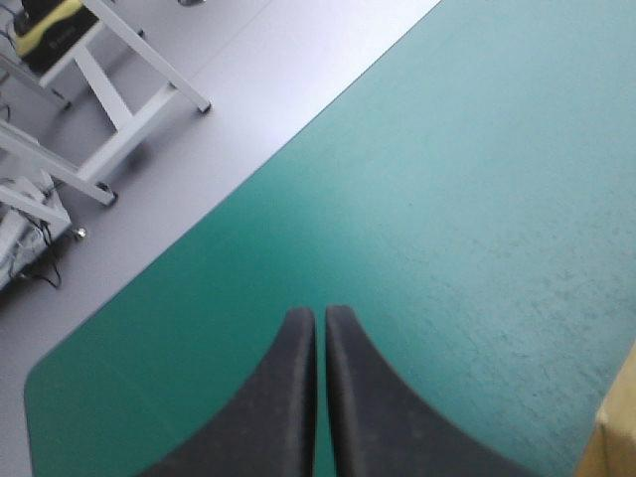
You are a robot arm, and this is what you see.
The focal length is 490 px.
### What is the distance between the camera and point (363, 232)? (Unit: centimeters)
47.1 cm

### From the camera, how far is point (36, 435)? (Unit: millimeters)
546 mm

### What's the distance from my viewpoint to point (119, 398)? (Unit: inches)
20.3 in

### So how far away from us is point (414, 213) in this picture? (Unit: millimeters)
454 mm

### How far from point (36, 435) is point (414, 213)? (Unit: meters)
0.477 m

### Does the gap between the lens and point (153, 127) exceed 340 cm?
no

